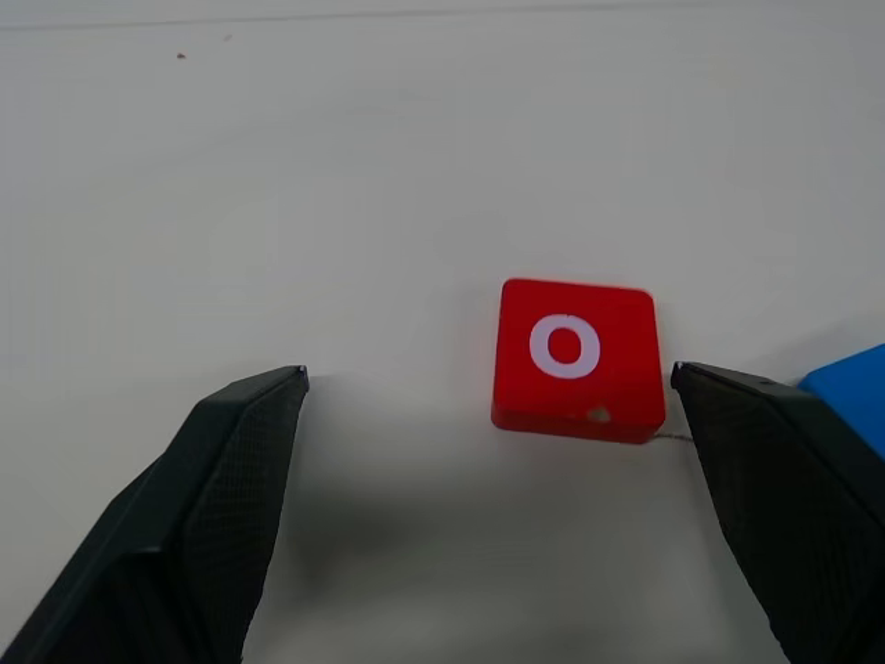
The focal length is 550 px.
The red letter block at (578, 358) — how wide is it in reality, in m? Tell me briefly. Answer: Roughly 0.031 m.
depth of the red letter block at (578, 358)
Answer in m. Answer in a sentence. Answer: The camera is 0.104 m from the red letter block at (578, 358).
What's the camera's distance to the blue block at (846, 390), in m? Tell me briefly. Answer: Maybe 0.099 m.
